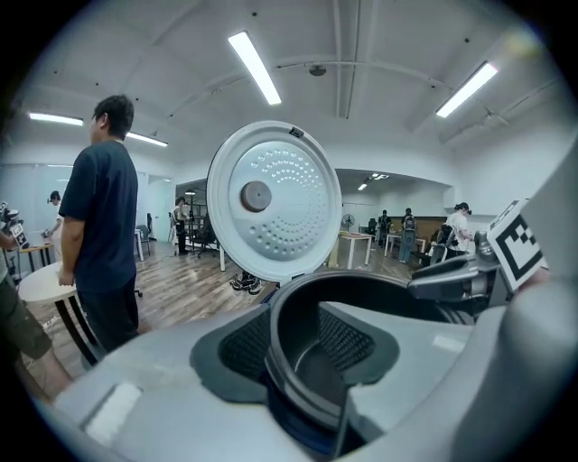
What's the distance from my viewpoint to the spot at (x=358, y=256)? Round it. 12 ft
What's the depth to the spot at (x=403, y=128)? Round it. 7 ft
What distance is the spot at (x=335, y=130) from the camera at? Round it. 8 ft
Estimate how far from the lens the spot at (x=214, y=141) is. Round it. 10 ft
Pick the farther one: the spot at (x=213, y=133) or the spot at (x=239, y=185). the spot at (x=213, y=133)
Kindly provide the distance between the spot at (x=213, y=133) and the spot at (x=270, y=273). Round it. 15 ft
